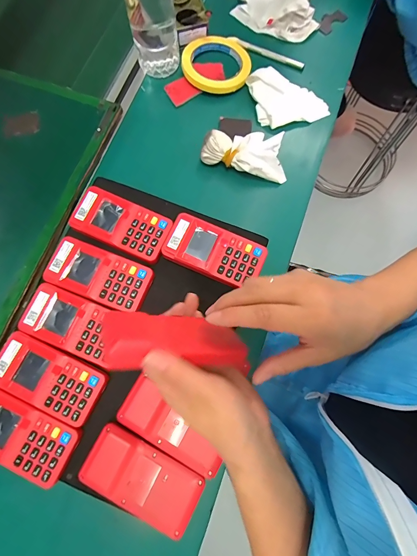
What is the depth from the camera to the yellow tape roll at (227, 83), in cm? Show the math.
Opposite edges: (180, 65), (251, 65)
True span parallel to the image plane: about 10.5 cm
Span in the image = 251 - 180 = 71 px
Focal length: about 300 px
Depth = focal length * true span / span in the image = 300 * 10.5 / 71 = 44.4 cm
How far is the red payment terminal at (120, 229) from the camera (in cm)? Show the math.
Opposite edges: (78, 204), (163, 242)
True span parallel to the image plane: about 11.9 cm
Span in the image = sqrt((163 - 78)^2 + (242 - 204)^2) = 93 px
Depth = focal length * true span / span in the image = 300 * 11.9 / 93 = 38.4 cm
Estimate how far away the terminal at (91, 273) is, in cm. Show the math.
Opposite edges: (52, 255), (145, 295)
True span parallel to the image plane: about 12.4 cm
Span in the image = sqrt((145 - 52)^2 + (295 - 255)^2) = 101 px
Depth = focal length * true span / span in the image = 300 * 12.4 / 101 = 36.8 cm
